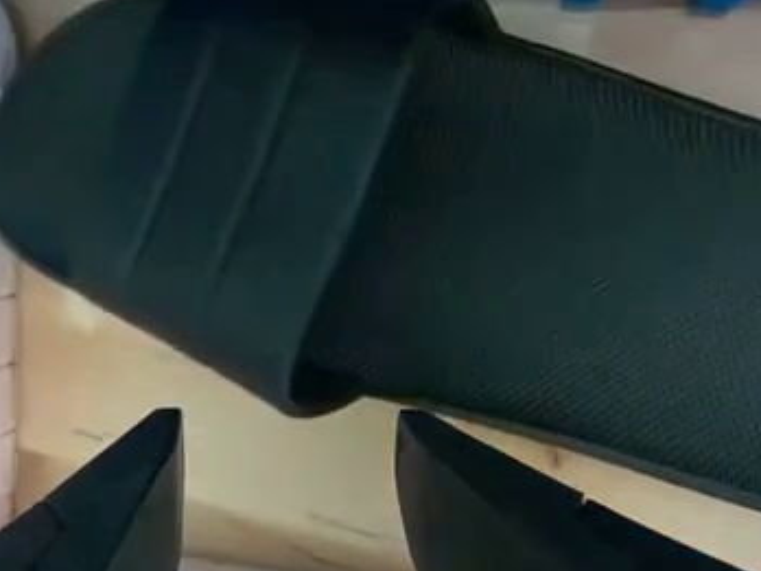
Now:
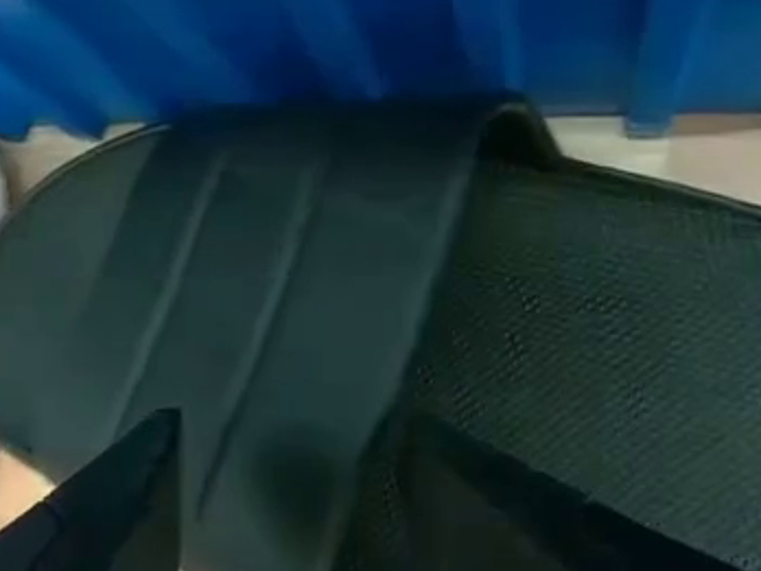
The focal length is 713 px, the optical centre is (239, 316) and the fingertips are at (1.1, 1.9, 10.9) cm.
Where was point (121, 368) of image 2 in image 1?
[138, 207]
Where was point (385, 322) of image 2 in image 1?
[346, 180]
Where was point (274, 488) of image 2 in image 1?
[257, 297]
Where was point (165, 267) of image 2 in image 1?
[173, 124]
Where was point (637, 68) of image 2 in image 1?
out of view
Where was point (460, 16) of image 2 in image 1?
out of view
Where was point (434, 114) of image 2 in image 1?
[395, 4]
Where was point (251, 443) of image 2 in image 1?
[241, 266]
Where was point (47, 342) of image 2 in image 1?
[69, 181]
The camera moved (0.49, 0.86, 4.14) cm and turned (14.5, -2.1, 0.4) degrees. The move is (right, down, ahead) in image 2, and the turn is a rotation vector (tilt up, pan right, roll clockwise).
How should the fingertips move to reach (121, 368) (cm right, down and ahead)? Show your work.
In image 1: (138, 207)
Lens distortion: small
Corrected for the turn = (138, 207) rotated by (-14.5, 2.1, -0.4) degrees = (165, 389)
Parallax in x = 165 - 121 = 44 px
Pixels from centre = 165 - 239 = -74 px
Depth = (focal length * move right - pixels from centre * move ahead) / parallax = (713 * 0.49 - (-74) * 4.14) / 44 = (349.37 - (-306.36)) / 44 = 655.73 / 44 = 14.9 cm
Right of the camera = (x - centre x) * depth / focal length = (121 - 239) * 14.9 / 713 = -2.5 cm
Down from the camera = (y - centre y) * depth / focal length = (368 - 316) * 14.9 / 713 = 1.1 cm
Offset = (right, down, depth) - fingertips = (-2.5, 1.1, 14.9) - (1.1, 1.9, 10.9) = (-3.6, -0.8, 4.0) cm
Between the fingers? no
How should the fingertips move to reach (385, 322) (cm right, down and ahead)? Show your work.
In image 1: (346, 180)
Lens distortion: small
Corrected for the turn = (346, 180) rotated by (-14.5, 2.1, -0.4) degrees = (371, 361)
Parallax in y = 361 - 322 = 39 px
Pixels from centre = 361 - 316 = 45 px
Depth = (focal length * move down - pixels from centre * move ahead) / parallax = (713 * 0.86 - 45 * 4.14) / 39 = (613.18 - 186.3) / 39 = 426.88 / 39 = 10.9 cm
Right of the camera = (x - centre x) * depth / focal length = (385 - 239) * 10.9 / 713 = 2.2 cm
Down from the camera = (y - centre y) * depth / focal length = (322 - 316) * 10.9 / 713 = 0.1 cm
Offset = (right, down, depth) - fingertips = (2.2, 0.1, 10.9) - (1.1, 1.9, 10.9) = (1.1, -1.8, 0.0) cm
Between the fingers? maybe
